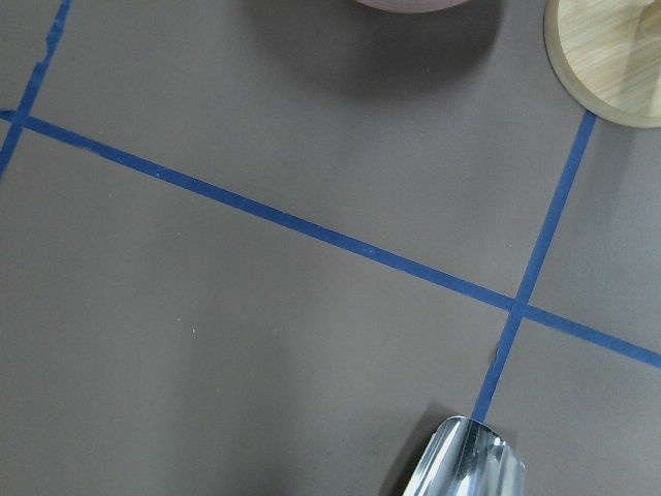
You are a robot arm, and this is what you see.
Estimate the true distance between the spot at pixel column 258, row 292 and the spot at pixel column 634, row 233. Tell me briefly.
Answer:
About 28.5 centimetres, straight-line.
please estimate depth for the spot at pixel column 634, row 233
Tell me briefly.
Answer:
Roughly 35.8 centimetres from the viewpoint.
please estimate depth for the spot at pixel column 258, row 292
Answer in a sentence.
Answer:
That's 35.3 centimetres.
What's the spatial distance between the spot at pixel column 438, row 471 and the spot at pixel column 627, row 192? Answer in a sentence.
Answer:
I get 24.8 centimetres.
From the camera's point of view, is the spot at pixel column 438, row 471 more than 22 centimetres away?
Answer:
Yep.
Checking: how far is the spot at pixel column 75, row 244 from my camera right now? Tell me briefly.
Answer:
Looks like 35.2 centimetres.
